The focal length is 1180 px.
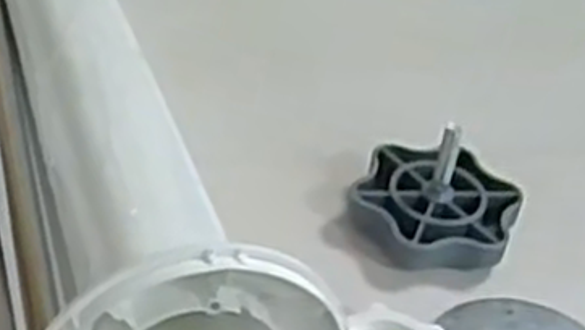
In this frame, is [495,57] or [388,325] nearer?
[388,325]

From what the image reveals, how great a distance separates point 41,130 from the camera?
503 millimetres

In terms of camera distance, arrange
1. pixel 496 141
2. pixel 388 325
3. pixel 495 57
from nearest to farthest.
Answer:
pixel 388 325 → pixel 496 141 → pixel 495 57

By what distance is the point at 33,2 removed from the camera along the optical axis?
22.26 inches

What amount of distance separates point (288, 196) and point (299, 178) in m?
0.015

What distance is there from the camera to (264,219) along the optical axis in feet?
1.793

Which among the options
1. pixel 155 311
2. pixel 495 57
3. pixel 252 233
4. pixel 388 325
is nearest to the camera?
pixel 155 311

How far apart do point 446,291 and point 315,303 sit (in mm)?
153

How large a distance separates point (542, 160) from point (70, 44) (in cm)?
24.4

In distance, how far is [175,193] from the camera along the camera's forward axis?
1.469ft

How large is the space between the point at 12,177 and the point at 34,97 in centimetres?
3.7

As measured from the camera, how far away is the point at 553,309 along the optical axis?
1.724 ft

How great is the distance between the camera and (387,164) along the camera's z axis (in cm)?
56.0

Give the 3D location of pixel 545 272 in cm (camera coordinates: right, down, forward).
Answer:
(11.3, 4.8, 53.8)

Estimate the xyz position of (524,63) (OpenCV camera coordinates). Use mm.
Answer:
(130, -57, 669)

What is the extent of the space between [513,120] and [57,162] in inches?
10.13

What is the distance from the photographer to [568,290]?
1.750ft

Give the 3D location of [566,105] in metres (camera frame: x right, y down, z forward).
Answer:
(0.148, -0.032, 0.644)

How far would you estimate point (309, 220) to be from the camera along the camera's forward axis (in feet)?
1.802

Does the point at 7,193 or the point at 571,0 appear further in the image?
the point at 571,0

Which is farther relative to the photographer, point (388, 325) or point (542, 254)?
point (542, 254)

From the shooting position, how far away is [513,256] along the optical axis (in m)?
0.542

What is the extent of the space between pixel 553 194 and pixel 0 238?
264mm
